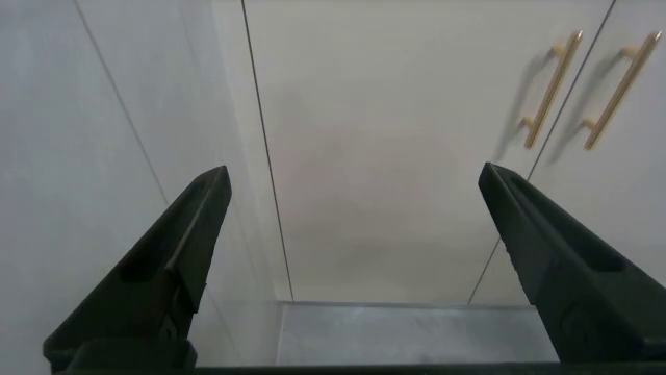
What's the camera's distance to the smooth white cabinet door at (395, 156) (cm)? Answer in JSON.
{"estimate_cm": 48.6}

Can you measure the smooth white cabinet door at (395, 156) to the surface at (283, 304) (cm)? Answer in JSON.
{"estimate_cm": 52.2}

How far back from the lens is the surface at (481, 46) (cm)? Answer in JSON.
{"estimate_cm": 37.6}

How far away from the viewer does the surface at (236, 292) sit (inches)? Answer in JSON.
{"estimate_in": 18.7}

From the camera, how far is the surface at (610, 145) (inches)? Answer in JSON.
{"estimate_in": 18.5}

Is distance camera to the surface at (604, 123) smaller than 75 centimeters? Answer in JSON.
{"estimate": true}

